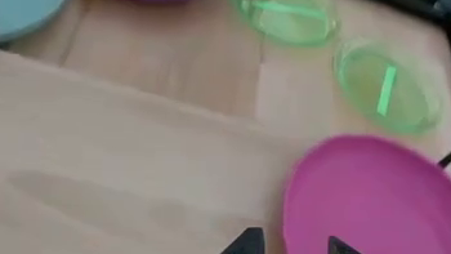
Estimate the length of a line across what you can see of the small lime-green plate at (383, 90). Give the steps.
Physical span: about 14.9 cm
Edges: (336, 55), (436, 124)
Span in the image = sqrt((436 - 336)^2 + (124 - 55)^2) = 121 px
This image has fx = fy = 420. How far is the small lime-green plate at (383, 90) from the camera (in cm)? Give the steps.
Depth = focal length * physical span / span in the image = 420 * 14.9 / 121 = 51.7 cm
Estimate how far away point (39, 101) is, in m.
0.300
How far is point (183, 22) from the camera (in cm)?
45.5
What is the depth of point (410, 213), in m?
0.348
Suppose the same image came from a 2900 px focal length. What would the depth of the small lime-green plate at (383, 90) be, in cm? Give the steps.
Depth = focal length * physical span / span in the image = 2900 * 14.9 / 121 = 357.1 cm
